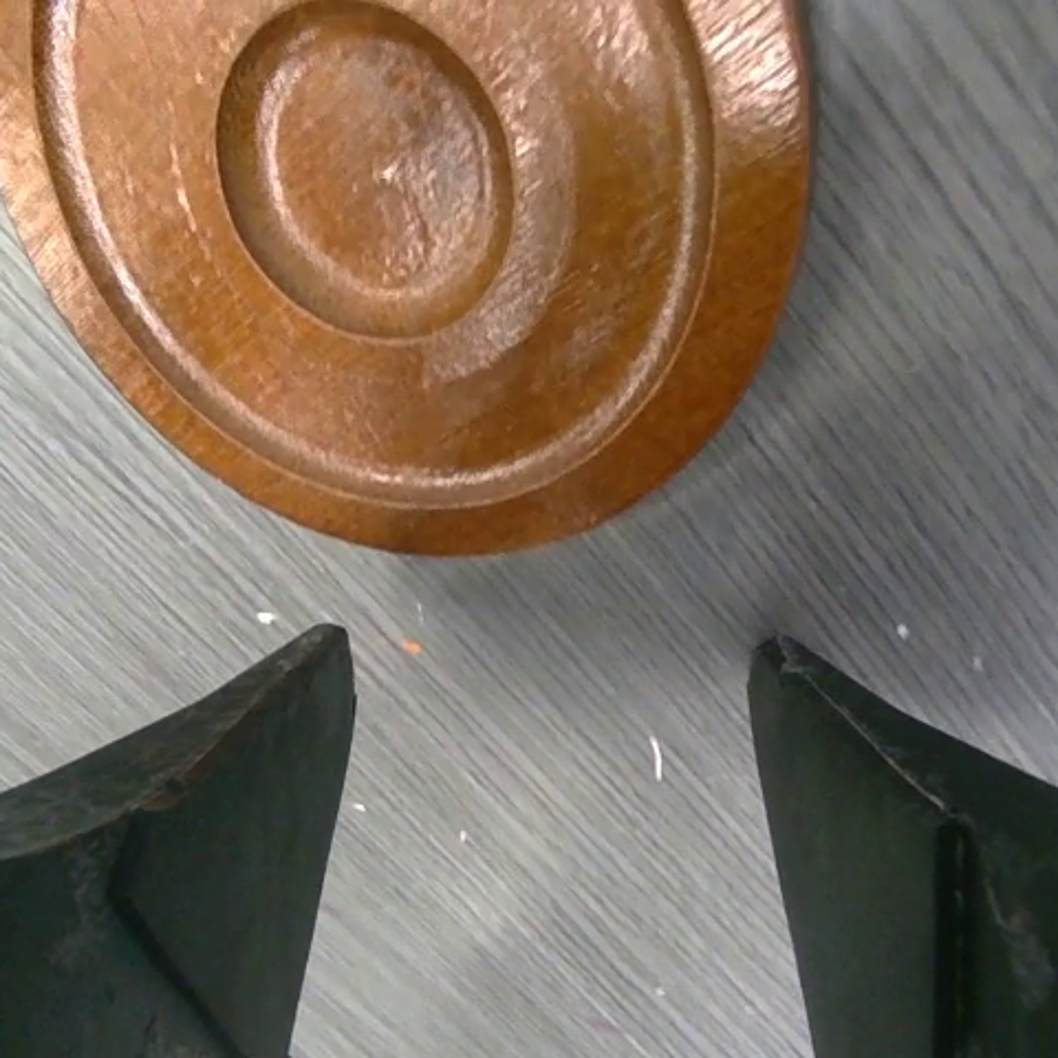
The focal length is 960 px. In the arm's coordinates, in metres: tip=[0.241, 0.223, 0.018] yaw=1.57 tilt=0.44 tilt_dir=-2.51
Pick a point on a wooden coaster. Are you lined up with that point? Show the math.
Wooden coaster: pixel (406, 221)
Going straight down, the gripper lands at: (566, 618)
Error right in the image ≈ -0.019 m
Error up in the image ≈ 0.064 m
Image right, in the arm's axes = (cos(yaw), sin(yaw)) = (cos(1.57), sin(1.57)) = (0.001, 1.000)
Image up, in the arm's axes = (-sin(yaw), cos(yaw)) = (-1.000, 0.001)
Move = error right × image right + error up × image up = -0.019 × (0.001, 1.000) + 0.064 × (-1.000, 0.001) = (-0.064, -0.019) m
Goal = tip + move = (0.241, 0.223) + (-0.064, -0.019) = (0.177, 0.204) m
Length of the move = √((-0.064)² + (-0.019)²) = 0.067 m
Lined up (within 0.02 m)? 0.067 ≥ 0.02, so no
